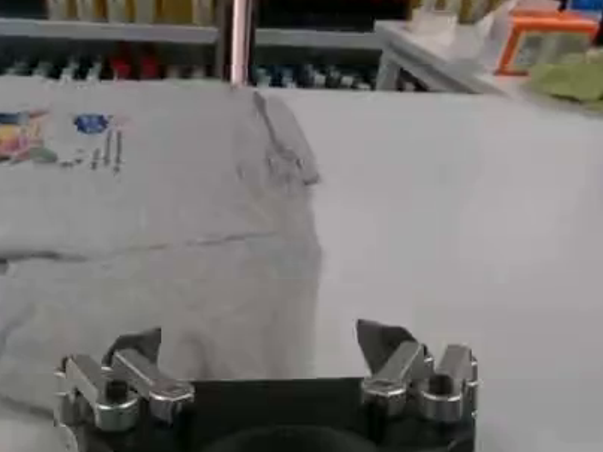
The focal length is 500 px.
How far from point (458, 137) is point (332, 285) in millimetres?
330

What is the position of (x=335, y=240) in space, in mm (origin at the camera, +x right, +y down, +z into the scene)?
(23, 11, 358)

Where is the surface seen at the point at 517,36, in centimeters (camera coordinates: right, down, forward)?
(34.7, -30.7, 84.1)

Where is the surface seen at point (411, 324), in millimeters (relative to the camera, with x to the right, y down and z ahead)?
(62, 57, 292)

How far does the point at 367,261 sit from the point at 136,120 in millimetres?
304

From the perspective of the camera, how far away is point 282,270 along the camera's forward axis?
1.044ft

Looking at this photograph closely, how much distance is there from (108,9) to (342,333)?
123.7 centimetres

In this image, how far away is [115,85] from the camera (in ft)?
1.94

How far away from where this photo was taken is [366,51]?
157.8 cm

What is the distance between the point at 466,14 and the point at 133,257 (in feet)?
4.64

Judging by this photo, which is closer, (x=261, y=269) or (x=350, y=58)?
(x=261, y=269)

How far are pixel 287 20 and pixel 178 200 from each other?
1.11 metres

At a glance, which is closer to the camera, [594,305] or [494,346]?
[494,346]

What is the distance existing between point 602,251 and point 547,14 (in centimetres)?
63.0

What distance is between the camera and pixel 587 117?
702mm

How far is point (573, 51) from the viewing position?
86.5 centimetres

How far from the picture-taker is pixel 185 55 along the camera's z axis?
147.9cm

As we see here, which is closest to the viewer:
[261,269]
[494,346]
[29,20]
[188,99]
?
[494,346]

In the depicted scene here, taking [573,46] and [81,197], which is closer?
[81,197]

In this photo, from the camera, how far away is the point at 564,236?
40.5cm

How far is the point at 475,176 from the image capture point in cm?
48.5

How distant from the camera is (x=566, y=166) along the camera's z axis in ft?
1.76

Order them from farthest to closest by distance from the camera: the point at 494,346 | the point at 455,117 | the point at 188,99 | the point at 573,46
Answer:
the point at 573,46 > the point at 455,117 > the point at 188,99 > the point at 494,346
